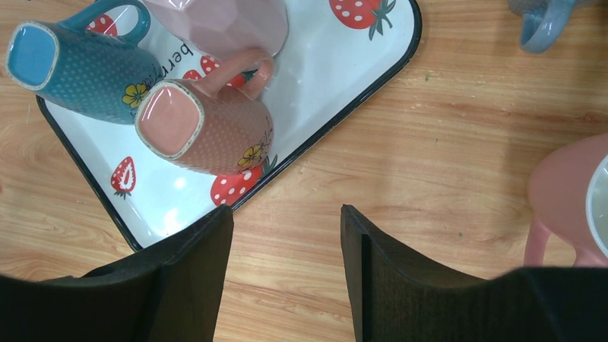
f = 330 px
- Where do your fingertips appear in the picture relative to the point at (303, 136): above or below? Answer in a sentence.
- The fingertips appear below the point at (303, 136) in the picture.
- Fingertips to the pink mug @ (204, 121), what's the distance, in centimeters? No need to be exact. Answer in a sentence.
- The distance from the fingertips to the pink mug @ (204, 121) is 10 centimeters.
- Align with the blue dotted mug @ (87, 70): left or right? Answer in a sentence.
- Relative to the end effector, the blue dotted mug @ (87, 70) falls on the left.
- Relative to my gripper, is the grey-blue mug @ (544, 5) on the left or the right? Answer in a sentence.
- Horizontally, the grey-blue mug @ (544, 5) is offset from the gripper to the right.
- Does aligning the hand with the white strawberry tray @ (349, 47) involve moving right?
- Yes.
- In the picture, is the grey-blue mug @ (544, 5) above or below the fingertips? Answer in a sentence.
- The grey-blue mug @ (544, 5) appears above the fingertips in the picture.
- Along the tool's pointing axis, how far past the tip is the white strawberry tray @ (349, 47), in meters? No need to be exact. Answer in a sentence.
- The gripper's remaining advance to be level with the white strawberry tray @ (349, 47) is 0.19 meters.
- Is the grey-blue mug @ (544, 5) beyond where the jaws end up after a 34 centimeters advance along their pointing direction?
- No.
